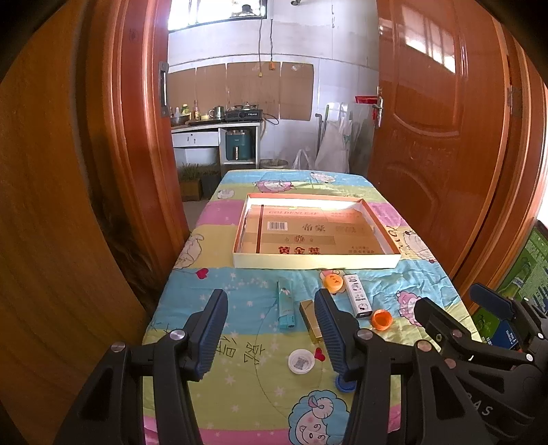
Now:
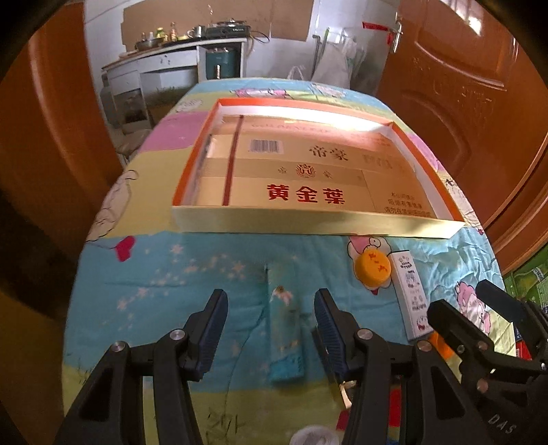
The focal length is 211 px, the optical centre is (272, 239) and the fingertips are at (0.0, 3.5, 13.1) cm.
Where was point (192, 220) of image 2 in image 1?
[242, 261]
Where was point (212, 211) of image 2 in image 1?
[251, 257]
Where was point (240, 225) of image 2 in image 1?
[265, 265]
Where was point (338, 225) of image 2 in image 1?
[315, 264]
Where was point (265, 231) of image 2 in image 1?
[277, 268]
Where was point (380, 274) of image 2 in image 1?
[335, 284]
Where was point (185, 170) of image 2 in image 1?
[237, 237]
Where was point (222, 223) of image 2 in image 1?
[256, 263]
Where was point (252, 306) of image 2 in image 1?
[271, 298]
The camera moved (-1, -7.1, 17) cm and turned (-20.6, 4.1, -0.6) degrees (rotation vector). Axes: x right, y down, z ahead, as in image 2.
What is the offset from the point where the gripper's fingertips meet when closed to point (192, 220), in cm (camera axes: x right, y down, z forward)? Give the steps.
In image 1: (242, 261)
Lens distortion: small
With the camera's turn undone = (242, 261) rotated by (20.6, -4.1, 0.6) degrees = (225, 183)
Disparity in y = 183 − 220 = -37 px
Pixels from centre = 183 − 239 = -56 px
Depth = (focal length × move down − pixels from centre × move ahead) / disparity = (211 × (-7.1) − (-56) × 17) / (-37) = (-1498.1 − (-952)) / (-37) = -546.1 / (-37) = 14.8 cm
Right of the camera ≈ -5.9 cm
Down from the camera ≈ -1.4 cm
Offset = (right, down, depth) − fingertips = (-5.9, -1.4, 14.8) − (0.0, 3.5, 13.1) = (-5.9, -4.9, 1.7) cm
Would closing now pinch that exact spot? no
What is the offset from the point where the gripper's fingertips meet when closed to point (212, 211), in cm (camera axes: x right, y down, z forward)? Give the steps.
In image 1: (251, 257)
Lens distortion: small
With the camera's turn undone = (251, 257) rotated by (20.6, -4.1, 0.6) degrees = (235, 179)
Disparity in y = 179 − 211 = -32 px
Pixels from centre = 179 − 239 = -60 px
Depth = (focal length × move down − pixels from centre × move ahead) / disparity = (211 × (-7.1) − (-60) × 17) / (-32) = (-1498.1 − (-1020)) / (-32) = -478.1 / (-32) = 14.9 cm
Right of the camera = (x − centre x) × depth / focal length = (212 − 272) × 14.9 / 211 = -4.2 cm
Down from the camera = (y − centre y) × depth / focal length = (211 − 239) × 14.9 / 211 = -2.0 cm
Offset = (right, down, depth) − fingertips = (-4.2, -2.0, 14.9) − (0.0, 3.5, 13.1) = (-4.2, -5.5, 1.8) cm
Would closing now pinch that exact spot? no
